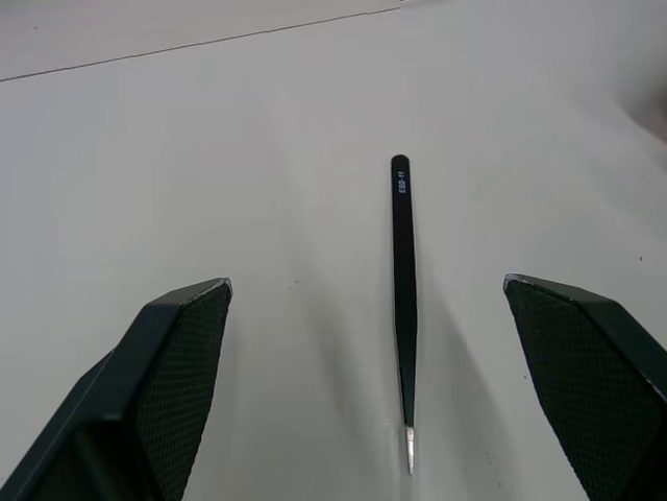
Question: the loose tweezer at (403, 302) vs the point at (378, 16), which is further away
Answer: It's the point at (378, 16).

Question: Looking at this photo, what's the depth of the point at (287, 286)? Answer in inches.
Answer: 6 inches.

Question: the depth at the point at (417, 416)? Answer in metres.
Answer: Maybe 0.13 metres.

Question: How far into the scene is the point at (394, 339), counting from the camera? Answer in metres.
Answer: Its depth is about 0.14 metres.

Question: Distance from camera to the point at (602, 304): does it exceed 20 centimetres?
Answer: no

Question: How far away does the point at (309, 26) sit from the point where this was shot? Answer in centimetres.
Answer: About 25 centimetres.

